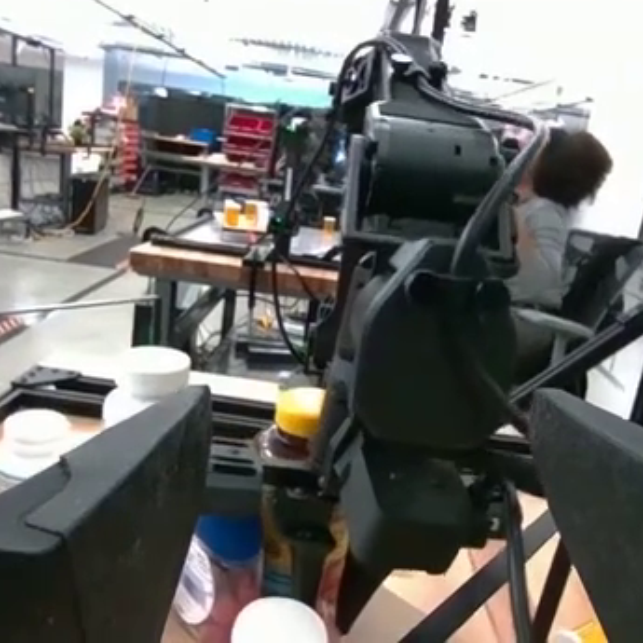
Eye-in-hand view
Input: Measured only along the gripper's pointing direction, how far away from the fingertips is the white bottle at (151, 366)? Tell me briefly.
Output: 11.5 inches from the fingertips.
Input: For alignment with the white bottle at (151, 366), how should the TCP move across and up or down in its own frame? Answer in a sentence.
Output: Move the gripper 5.4 inches to the left and 5.0 inches down.
